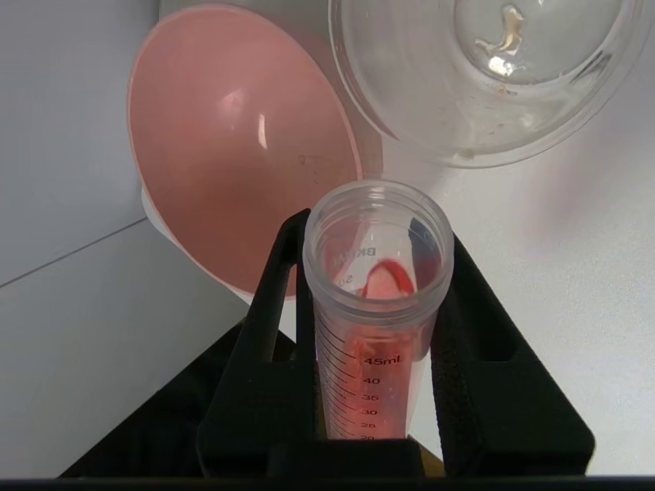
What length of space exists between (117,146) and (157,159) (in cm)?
10.3

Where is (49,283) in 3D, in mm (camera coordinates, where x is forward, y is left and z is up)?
(366, 232, -32)

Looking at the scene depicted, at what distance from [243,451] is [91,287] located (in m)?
0.410

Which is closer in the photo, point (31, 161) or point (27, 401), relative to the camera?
point (31, 161)

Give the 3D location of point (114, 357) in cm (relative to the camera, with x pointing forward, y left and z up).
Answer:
(52.5, 25.4, -13.4)

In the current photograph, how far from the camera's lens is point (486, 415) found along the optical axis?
0.219 feet

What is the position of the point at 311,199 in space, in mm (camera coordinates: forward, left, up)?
(284, 10, 30)

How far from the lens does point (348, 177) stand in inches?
10.18

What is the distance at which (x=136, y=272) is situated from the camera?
0.467 meters

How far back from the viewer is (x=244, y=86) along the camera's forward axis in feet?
0.829

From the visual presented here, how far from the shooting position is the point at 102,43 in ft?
0.907

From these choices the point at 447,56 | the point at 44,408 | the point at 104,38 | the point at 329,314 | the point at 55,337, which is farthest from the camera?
the point at 44,408

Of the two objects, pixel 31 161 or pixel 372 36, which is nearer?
pixel 372 36

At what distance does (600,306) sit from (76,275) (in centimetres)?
39.9

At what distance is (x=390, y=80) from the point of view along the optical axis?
0.787ft

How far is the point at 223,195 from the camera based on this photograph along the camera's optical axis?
289mm

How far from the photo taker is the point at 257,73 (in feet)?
0.794

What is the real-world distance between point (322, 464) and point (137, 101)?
9.23 inches

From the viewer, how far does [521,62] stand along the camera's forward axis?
200 millimetres

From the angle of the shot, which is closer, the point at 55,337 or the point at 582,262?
the point at 582,262

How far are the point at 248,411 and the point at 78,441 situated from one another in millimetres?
625

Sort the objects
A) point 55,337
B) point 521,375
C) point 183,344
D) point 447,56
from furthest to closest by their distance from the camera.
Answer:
point 183,344
point 55,337
point 447,56
point 521,375

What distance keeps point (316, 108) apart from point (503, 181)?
11.1 cm
